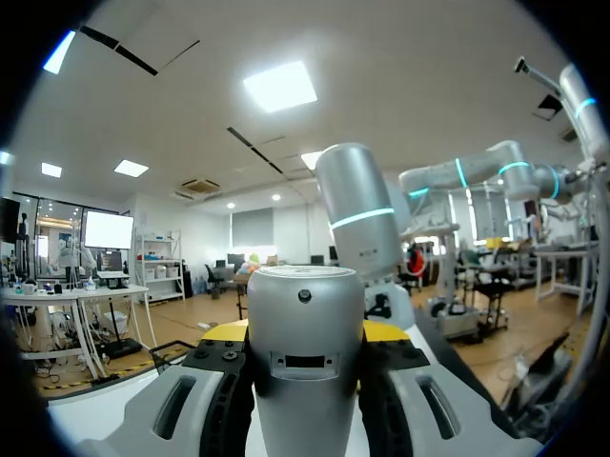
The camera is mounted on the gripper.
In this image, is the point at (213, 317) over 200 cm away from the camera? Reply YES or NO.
YES
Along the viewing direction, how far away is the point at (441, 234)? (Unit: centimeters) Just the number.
173.6
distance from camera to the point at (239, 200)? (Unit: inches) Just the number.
192.7
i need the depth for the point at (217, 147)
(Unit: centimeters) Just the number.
256.4
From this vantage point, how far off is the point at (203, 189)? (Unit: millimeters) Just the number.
4150
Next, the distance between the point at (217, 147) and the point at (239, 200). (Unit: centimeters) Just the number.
240.6
